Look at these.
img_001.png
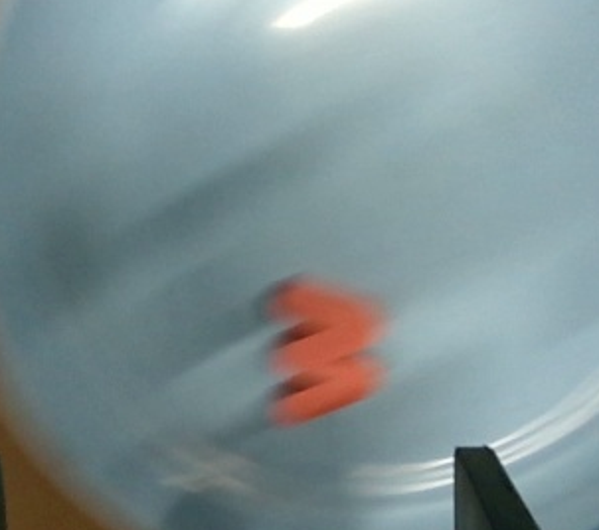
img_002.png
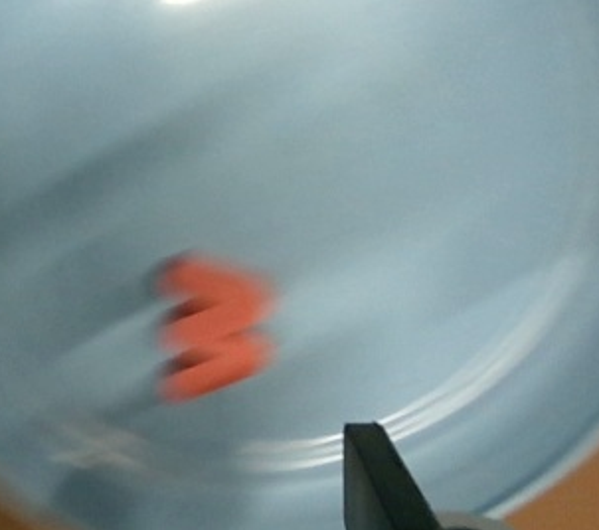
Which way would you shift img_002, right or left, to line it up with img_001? Right
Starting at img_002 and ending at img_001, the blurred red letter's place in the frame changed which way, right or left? Right
